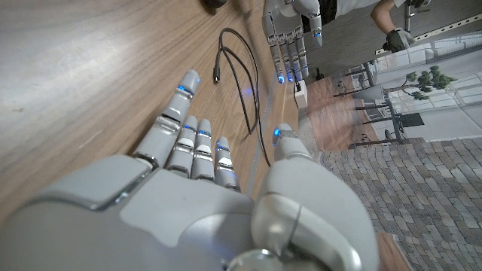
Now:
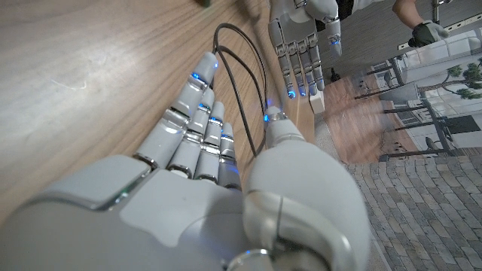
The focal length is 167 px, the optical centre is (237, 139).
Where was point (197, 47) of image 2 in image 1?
[208, 48]
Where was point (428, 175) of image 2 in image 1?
[384, 159]
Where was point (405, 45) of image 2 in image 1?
[381, 50]
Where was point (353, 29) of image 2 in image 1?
[336, 33]
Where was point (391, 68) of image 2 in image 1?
[364, 71]
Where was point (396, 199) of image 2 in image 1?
[359, 177]
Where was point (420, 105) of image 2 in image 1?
[384, 104]
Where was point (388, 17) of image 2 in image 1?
[367, 24]
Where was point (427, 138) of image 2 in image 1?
[386, 131]
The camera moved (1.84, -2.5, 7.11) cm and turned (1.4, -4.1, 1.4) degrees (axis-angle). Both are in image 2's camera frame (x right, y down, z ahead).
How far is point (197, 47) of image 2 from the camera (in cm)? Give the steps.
Match in image 1: (208, 48)
Lens distortion: small, but non-square pixels can throw off triangulation
Depth ≈ 20.7 cm
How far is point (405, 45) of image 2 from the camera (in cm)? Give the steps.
Match in image 1: (381, 50)
Lens distortion: small, but non-square pixels can throw off triangulation
Depth ≈ 149.5 cm
